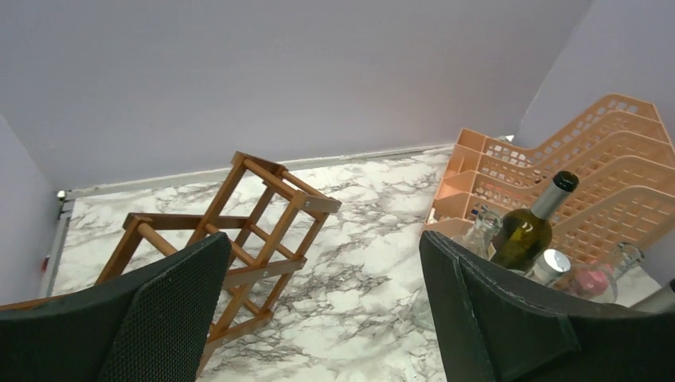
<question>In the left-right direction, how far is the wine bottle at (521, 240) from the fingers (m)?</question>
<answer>right by 0.271 m</answer>
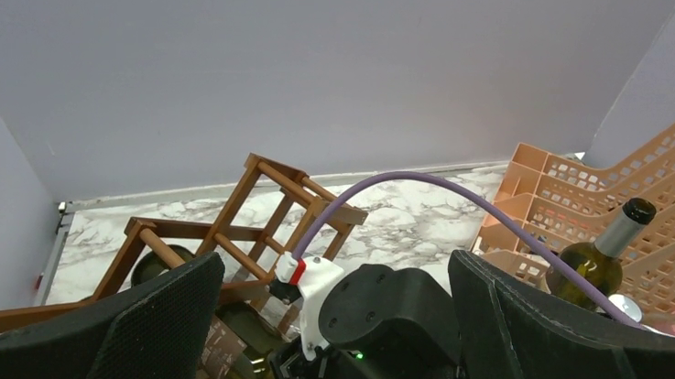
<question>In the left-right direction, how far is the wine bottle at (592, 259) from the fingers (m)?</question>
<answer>right by 0.282 m</answer>
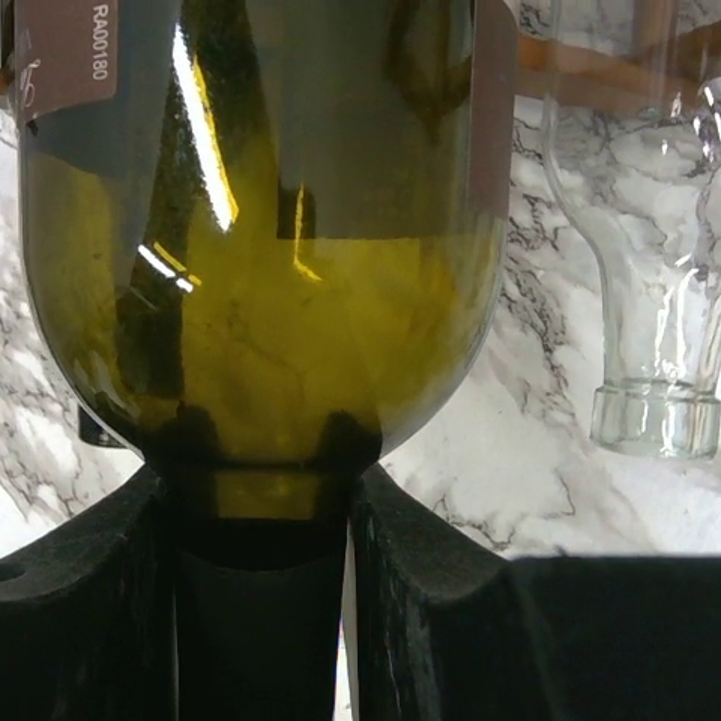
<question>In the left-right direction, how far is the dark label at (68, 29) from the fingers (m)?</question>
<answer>left by 0.026 m</answer>
